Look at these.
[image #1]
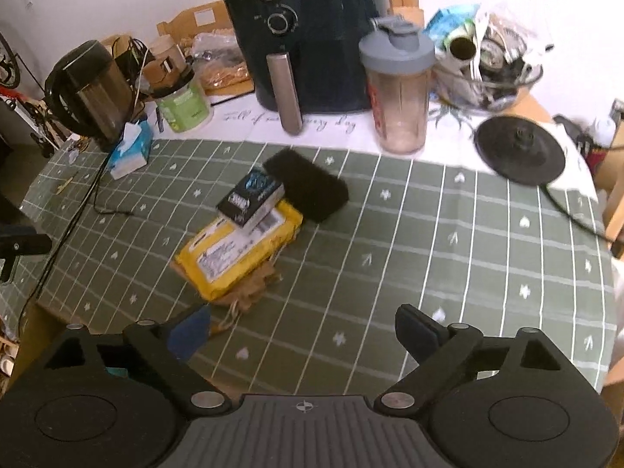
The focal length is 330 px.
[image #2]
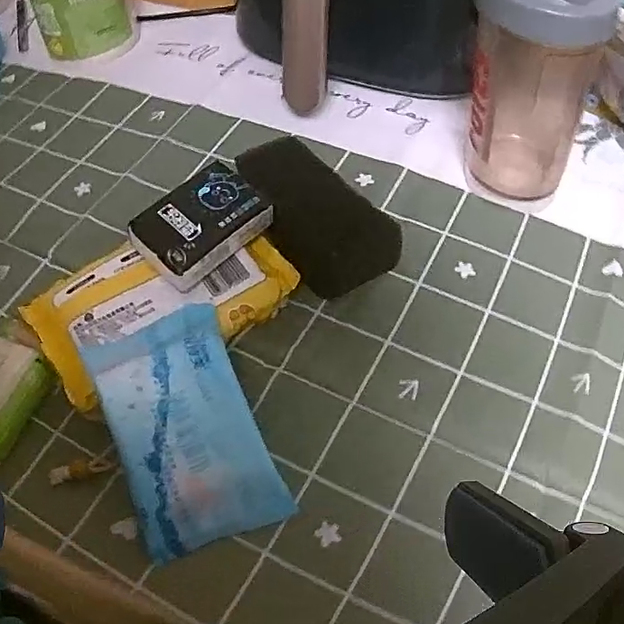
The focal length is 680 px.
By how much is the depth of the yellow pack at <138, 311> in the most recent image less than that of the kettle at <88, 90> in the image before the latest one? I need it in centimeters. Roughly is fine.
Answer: 15
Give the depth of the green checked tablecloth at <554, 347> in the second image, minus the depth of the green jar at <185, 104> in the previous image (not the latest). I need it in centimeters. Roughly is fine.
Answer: -18
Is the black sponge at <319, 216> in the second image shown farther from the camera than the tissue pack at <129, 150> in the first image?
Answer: no
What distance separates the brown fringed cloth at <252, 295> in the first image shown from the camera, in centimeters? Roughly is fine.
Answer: 37
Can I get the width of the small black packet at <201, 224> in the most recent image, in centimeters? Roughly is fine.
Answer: 7
